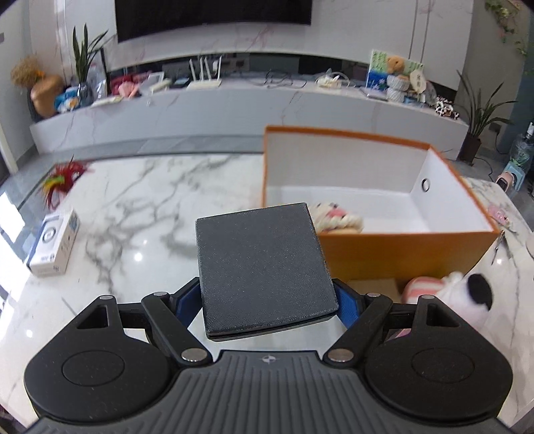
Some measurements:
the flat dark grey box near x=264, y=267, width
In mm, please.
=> 64 mm
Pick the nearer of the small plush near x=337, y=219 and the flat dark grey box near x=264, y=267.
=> the flat dark grey box
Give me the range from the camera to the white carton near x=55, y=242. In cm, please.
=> 28.3 cm
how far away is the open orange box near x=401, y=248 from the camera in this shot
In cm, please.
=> 21.5 cm
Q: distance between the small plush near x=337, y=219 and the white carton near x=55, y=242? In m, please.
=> 0.408 m
